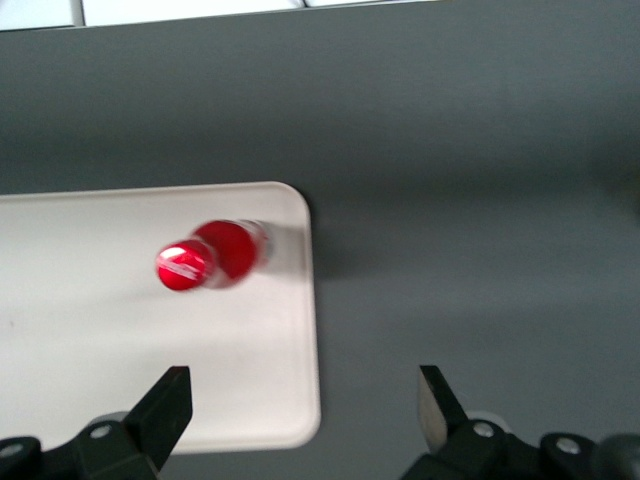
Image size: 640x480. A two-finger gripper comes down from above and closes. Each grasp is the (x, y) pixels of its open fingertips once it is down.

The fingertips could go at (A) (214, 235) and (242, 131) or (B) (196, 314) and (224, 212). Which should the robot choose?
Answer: B

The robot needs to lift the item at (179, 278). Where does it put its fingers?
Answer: [[199, 217], [225, 302]]

